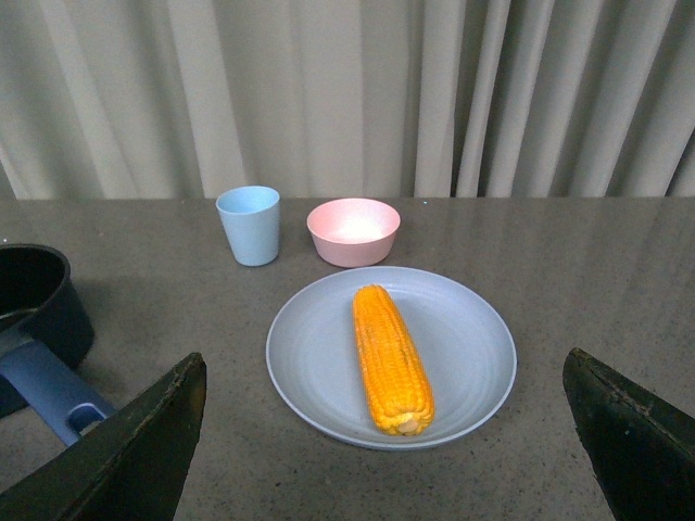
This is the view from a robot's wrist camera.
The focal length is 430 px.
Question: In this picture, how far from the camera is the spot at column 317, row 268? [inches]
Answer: 21 inches

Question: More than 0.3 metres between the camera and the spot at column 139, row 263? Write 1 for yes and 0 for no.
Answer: 1

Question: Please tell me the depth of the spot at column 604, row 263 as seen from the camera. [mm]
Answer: 544 millimetres

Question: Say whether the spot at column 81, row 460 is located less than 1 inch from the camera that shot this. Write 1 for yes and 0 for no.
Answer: 0

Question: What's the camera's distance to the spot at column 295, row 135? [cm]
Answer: 69 centimetres

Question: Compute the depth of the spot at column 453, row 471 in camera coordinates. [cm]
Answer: 32 centimetres

